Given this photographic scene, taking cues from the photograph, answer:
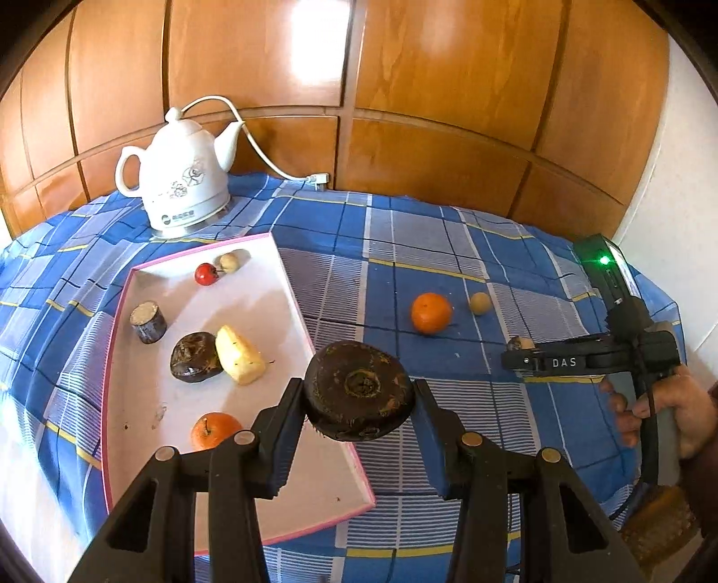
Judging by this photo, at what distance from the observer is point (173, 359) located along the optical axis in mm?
188

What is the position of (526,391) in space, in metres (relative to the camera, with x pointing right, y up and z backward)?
(0.172, -0.080, -0.233)

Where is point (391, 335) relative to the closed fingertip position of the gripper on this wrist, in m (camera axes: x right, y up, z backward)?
(0.034, 0.013, -0.137)

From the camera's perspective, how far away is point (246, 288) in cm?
27.9

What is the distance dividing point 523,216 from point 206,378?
65.4cm

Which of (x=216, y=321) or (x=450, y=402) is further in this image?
(x=216, y=321)

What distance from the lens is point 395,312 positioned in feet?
0.948

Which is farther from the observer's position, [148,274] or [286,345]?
[148,274]

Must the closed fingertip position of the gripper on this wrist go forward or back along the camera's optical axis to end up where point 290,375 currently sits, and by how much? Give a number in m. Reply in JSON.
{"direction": "forward", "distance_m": 0.087}

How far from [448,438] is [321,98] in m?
0.520

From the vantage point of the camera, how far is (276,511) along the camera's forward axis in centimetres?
14.3

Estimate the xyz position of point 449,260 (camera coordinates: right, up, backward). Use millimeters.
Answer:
(131, 73, -368)

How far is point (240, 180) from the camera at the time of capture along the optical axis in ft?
1.566

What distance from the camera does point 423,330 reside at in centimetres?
26.0

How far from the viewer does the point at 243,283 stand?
0.283 meters

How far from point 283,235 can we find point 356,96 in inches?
11.43

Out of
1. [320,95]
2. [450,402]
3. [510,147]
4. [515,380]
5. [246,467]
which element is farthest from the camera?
[510,147]

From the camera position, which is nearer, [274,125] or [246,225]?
[246,225]

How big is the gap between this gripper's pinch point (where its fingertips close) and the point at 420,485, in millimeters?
107

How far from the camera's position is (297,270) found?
0.312m

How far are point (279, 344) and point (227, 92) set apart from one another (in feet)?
1.589

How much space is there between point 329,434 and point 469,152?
53.9 centimetres

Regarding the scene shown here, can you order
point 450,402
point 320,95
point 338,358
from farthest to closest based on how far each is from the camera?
1. point 320,95
2. point 450,402
3. point 338,358

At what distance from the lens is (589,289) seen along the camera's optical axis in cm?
33.8

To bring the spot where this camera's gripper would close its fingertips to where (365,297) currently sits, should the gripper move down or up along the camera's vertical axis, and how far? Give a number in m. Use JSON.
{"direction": "up", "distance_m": 0.052}

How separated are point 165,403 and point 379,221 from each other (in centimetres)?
37.7

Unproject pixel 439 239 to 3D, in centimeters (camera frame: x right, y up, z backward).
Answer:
(12.9, 11.4, -40.4)
